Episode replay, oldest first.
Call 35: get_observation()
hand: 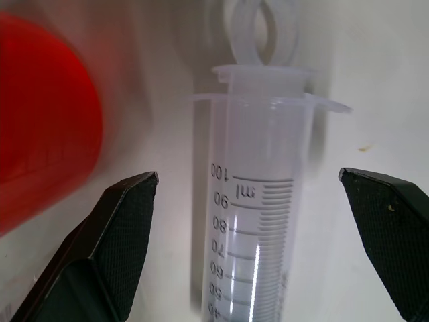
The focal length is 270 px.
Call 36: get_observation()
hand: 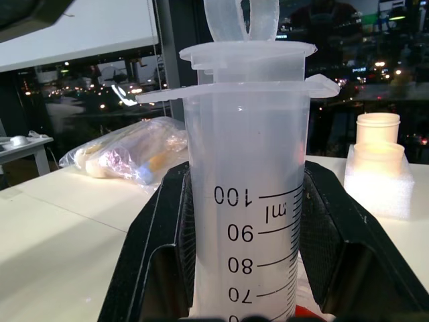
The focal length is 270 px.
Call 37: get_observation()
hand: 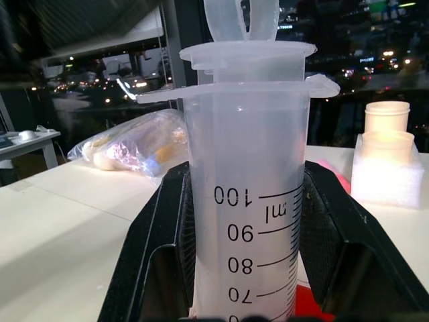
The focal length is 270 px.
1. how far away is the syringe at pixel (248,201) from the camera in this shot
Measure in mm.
Looks like 70 millimetres.
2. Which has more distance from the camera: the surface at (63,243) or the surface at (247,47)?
That's the surface at (63,243).
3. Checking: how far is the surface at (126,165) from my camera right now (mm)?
I'd say 545 millimetres.
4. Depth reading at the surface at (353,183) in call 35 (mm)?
Somewhere near 89 millimetres.
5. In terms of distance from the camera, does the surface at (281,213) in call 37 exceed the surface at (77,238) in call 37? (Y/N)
N.
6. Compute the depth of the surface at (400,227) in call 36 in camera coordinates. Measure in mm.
The surface at (400,227) in call 36 sits about 310 millimetres away.
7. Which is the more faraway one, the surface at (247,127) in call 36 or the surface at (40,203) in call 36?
Looks like the surface at (40,203) in call 36.
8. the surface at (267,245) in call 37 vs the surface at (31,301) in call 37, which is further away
Probably the surface at (31,301) in call 37.
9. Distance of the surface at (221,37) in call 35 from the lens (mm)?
Looks like 99 millimetres.
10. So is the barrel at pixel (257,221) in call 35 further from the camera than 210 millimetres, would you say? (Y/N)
N.
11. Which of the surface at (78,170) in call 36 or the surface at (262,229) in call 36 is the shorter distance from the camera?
The surface at (262,229) in call 36, it seems.
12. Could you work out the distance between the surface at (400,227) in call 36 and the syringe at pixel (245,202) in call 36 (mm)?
Looks like 331 millimetres.
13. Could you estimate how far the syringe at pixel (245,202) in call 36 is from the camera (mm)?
Estimated at 69 millimetres.
